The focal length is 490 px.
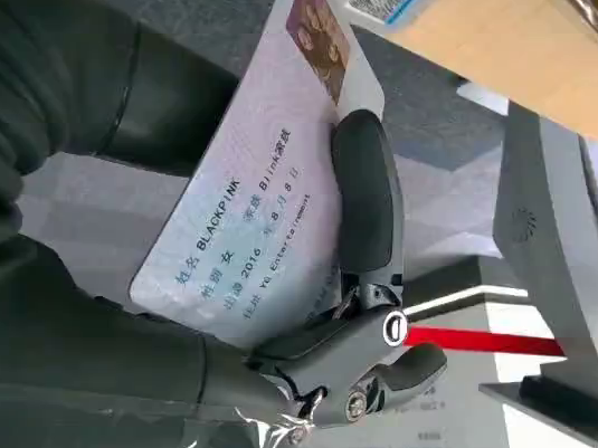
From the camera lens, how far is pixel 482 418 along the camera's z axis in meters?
2.80

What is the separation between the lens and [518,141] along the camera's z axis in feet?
4.13

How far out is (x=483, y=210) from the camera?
2.37 meters

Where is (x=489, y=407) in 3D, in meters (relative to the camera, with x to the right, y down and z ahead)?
(1.145, 1.107, 2.770)

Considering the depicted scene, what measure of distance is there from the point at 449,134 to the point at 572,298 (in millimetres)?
827

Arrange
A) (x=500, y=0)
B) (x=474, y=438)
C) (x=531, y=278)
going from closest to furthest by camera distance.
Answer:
(x=500, y=0), (x=531, y=278), (x=474, y=438)

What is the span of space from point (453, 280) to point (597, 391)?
2.23m

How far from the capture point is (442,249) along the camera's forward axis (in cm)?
292.1

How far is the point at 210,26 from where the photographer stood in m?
1.26

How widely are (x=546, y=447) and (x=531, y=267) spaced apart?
2239 mm

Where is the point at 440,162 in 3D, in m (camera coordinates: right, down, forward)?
(0.575, -0.249, 1.906)

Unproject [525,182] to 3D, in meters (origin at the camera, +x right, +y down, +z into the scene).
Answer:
(0.597, -0.110, 1.211)

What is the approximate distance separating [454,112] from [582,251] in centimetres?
65.5

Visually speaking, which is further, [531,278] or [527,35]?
[531,278]

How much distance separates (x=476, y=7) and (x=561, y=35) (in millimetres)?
60

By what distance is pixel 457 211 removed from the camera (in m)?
2.38

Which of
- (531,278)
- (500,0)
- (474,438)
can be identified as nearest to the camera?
(500,0)

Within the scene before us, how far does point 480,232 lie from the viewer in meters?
2.67

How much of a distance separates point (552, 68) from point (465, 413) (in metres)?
3.06

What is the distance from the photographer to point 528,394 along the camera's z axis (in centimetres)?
107.3

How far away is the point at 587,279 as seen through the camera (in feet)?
3.63

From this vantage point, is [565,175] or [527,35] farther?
[565,175]

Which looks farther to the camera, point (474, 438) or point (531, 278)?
point (474, 438)
